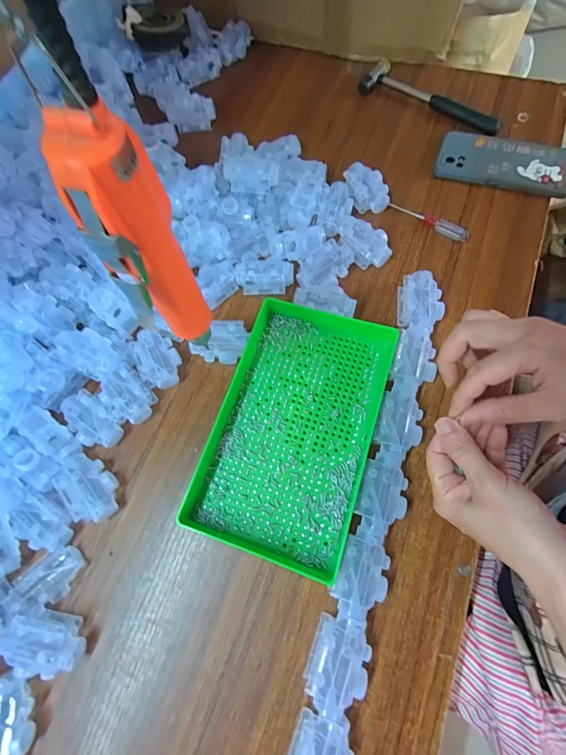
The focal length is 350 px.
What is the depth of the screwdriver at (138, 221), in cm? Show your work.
Opposite edges: (69, 108), (186, 341)
Real size across the view ~ 15.0 cm
Size in pixels = sqrt((186 - 69)**2 + (341 - 108)**2) = 261 px
Distance from the camera = focal length * real size / size in pixels = 350 * 15.0 / 261 = 20.1 cm
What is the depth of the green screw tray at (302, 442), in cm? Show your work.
Opposite edges: (348, 317), (253, 556)
Real size across the view ~ 26.0 cm
Size in pixels = sqrt((348 - 253)**2 + (556 - 317)**2) = 257 px
Distance from the camera = focal length * real size / size in pixels = 350 * 26.0 / 257 = 35.4 cm
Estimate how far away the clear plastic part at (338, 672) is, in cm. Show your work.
Opposite edges: (350, 620), (323, 715)
Real size across the view ~ 8.0 cm
Size in pixels = sqrt((350 - 323)**2 + (715 - 620)**2) = 99 px
Distance from the camera = focal length * real size / size in pixels = 350 * 8.0 / 99 = 28.3 cm
